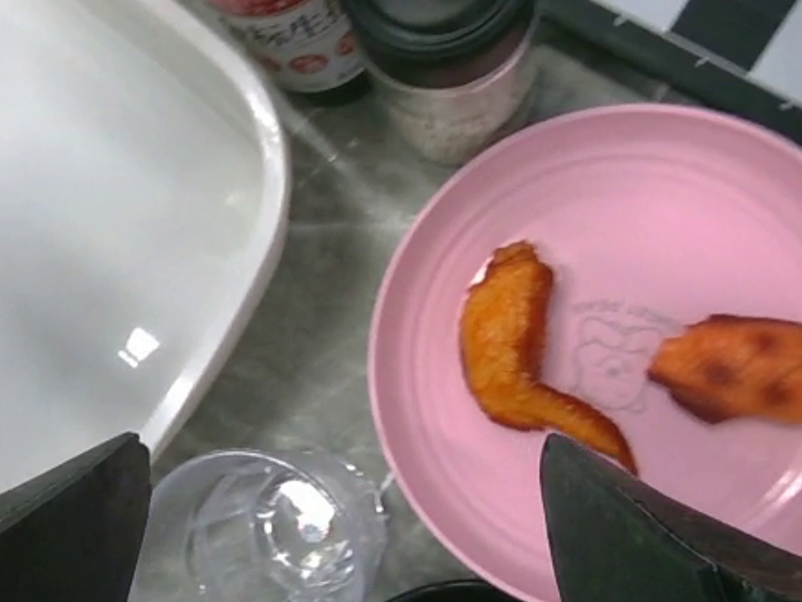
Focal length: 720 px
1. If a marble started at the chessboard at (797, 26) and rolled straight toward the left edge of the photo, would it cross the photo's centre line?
Yes.
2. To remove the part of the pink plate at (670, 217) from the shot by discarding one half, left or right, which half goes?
Right.
